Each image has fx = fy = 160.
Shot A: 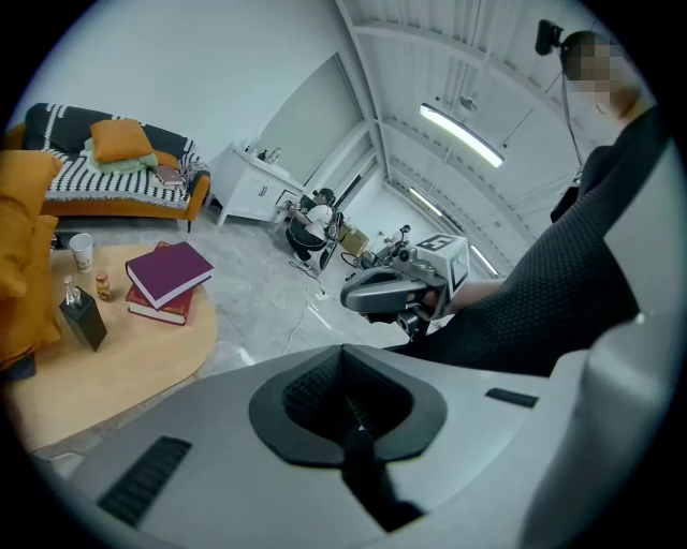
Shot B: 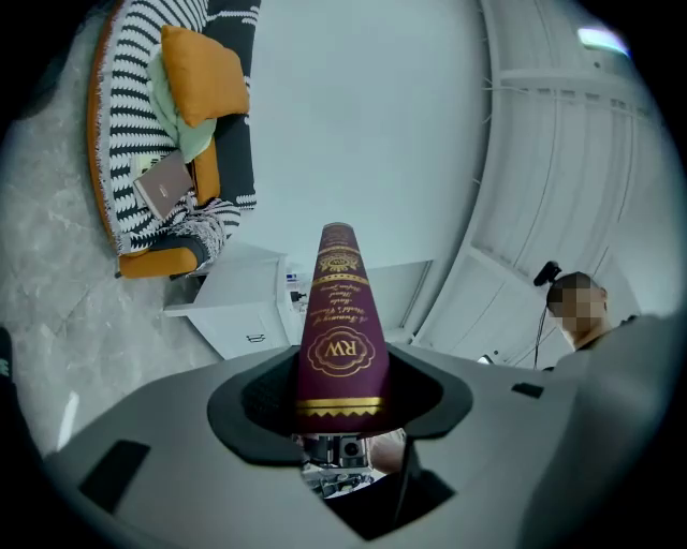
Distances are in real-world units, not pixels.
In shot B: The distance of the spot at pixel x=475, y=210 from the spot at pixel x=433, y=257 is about 0.7 m.
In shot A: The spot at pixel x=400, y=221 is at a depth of 4.9 m.
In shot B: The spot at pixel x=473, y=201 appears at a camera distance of 1.5 m.
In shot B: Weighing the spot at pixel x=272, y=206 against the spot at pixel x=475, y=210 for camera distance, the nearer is the spot at pixel x=272, y=206.
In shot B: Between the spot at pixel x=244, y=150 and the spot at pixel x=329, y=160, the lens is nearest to the spot at pixel x=244, y=150.
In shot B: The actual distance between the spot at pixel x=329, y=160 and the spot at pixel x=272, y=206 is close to 0.5 m.
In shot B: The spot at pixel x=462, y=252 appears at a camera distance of 1.6 m.
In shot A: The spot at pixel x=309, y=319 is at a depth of 1.4 m.
